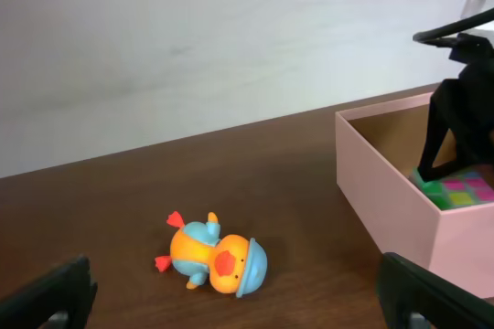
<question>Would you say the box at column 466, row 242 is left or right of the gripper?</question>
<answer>Going by the photo, right.</answer>
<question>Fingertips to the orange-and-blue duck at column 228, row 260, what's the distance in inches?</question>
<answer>Approximately 7.2 inches.</answer>
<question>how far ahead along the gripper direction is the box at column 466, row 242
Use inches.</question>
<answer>Around 3.3 inches forward.</answer>
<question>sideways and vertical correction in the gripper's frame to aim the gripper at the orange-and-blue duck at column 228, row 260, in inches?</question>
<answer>It's 0.3 inches left and 4.9 inches down in the gripper's frame.</answer>
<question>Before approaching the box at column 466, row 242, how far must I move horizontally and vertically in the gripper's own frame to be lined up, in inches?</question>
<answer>To center the box at column 466, row 242 on the tool axis, the gripper moves 6.1 inches right and 2.4 inches down.</answer>
